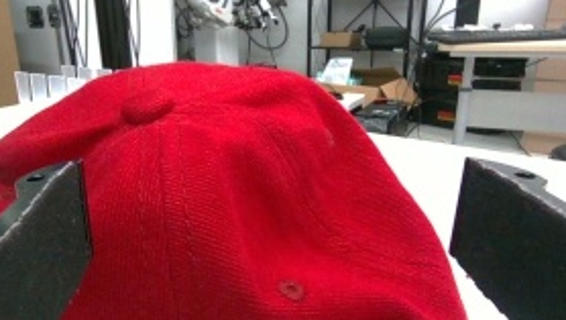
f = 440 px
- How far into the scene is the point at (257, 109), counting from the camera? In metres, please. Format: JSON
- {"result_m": 0.147}
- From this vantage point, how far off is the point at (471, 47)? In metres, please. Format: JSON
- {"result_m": 1.405}
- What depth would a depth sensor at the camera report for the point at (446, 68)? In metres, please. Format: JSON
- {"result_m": 2.800}
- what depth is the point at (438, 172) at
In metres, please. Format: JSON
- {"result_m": 0.373}
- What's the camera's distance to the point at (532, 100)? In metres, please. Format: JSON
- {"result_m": 1.829}
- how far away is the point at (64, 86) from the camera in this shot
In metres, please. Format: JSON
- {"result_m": 0.455}
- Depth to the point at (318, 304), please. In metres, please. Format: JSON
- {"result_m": 0.117}
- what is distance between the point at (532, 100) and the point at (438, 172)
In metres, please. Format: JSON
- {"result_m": 1.687}
